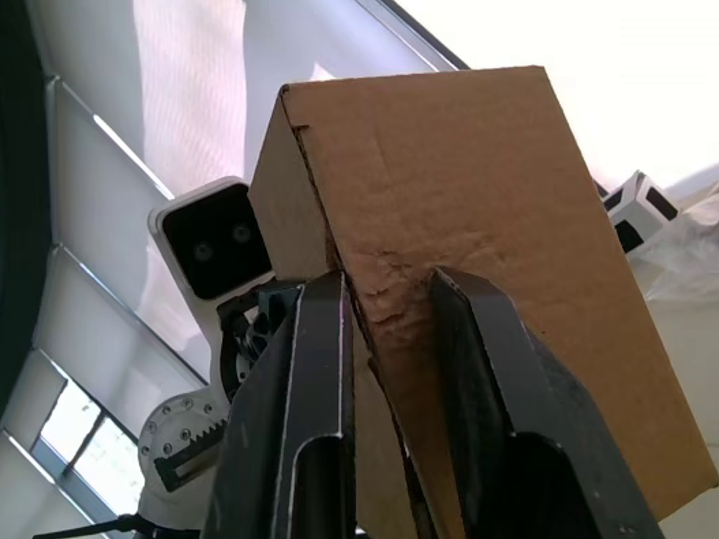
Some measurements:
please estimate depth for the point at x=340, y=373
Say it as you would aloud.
seven centimetres
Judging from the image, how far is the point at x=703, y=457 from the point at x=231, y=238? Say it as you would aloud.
eighteen centimetres
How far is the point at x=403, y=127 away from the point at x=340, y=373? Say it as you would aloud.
six centimetres
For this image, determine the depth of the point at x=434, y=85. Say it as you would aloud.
twelve centimetres
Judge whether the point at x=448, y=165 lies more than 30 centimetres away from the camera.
no
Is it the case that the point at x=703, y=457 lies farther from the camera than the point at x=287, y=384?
yes
